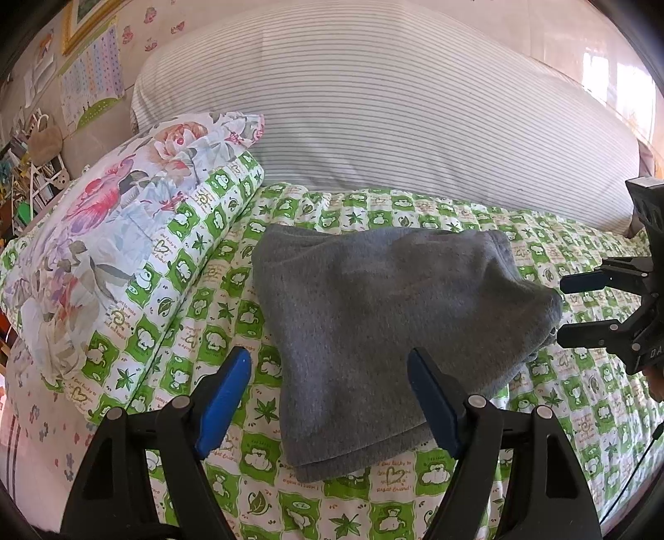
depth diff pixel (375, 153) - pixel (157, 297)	19.7 centimetres
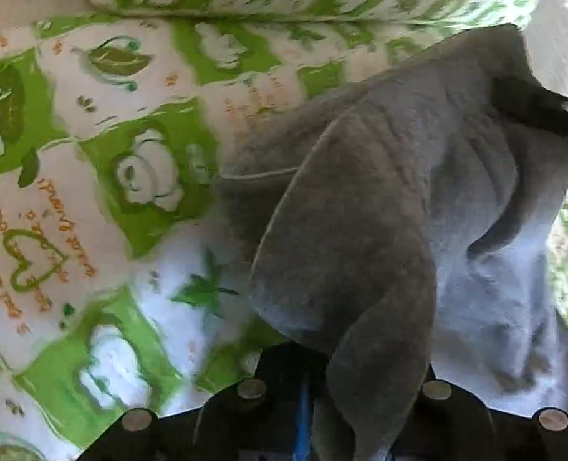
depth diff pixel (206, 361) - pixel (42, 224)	2.3 centimetres
